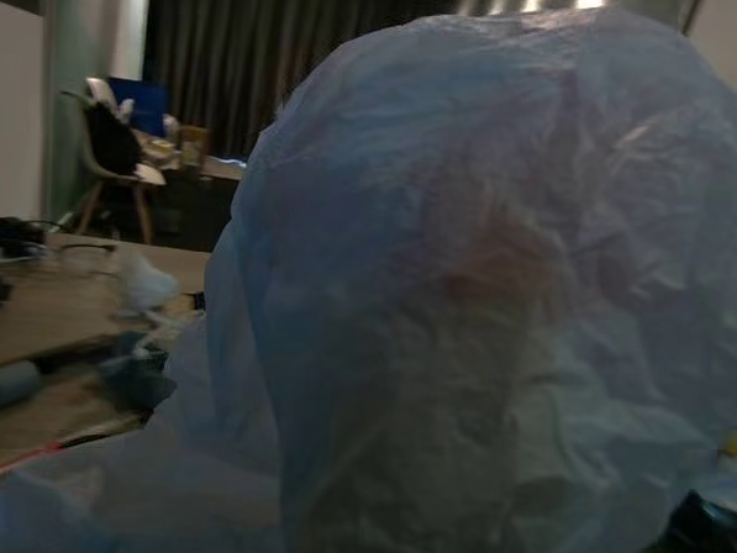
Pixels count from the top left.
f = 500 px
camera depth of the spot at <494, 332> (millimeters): 82
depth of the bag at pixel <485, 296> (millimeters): 82
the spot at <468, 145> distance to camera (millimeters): 83
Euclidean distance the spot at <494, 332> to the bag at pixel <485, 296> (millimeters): 6
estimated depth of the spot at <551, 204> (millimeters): 81
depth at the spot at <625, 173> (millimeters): 83
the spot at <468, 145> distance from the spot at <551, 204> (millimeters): 17
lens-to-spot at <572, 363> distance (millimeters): 83
